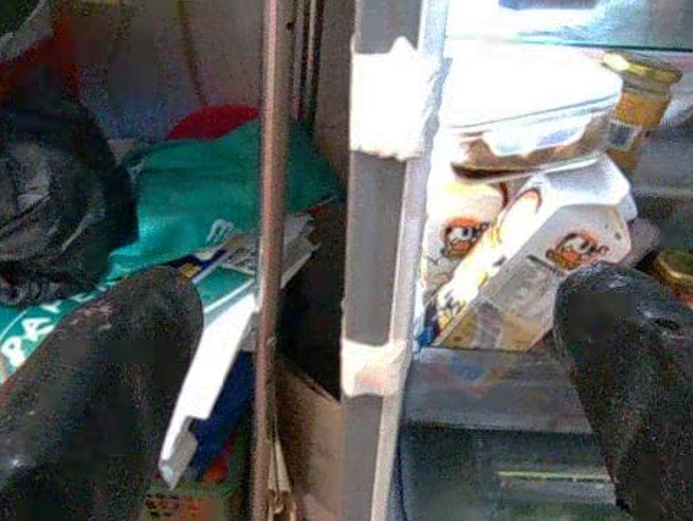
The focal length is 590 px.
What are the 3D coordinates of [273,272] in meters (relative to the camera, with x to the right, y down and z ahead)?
(-0.063, 0.011, 0.504)

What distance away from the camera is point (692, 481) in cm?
6.4

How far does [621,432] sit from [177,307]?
0.222 ft

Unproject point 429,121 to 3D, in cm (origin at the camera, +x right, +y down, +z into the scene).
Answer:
(3.3, -5.5, 23.2)

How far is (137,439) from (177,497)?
693mm

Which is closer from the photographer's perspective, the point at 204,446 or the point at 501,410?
the point at 501,410

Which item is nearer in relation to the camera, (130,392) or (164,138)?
(130,392)

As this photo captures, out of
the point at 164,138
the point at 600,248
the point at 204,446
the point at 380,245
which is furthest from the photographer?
the point at 164,138

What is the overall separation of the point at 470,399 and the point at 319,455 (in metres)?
0.32

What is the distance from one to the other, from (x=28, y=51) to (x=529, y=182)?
1.626 feet

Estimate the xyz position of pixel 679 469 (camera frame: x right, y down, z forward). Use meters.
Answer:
(0.038, 0.024, 0.067)

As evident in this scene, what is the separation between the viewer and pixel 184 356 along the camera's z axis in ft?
0.31

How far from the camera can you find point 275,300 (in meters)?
0.53

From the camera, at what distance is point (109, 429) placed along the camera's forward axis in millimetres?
67

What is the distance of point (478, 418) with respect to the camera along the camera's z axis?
53.3cm

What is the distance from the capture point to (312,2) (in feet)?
2.22

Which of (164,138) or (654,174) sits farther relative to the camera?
(164,138)

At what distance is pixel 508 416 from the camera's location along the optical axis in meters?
0.53

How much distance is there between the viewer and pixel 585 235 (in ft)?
1.37

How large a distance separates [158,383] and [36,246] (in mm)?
483

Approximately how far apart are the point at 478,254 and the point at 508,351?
0.278ft

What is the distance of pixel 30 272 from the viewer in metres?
0.52

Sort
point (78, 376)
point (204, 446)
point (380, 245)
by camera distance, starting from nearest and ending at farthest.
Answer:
point (78, 376), point (380, 245), point (204, 446)
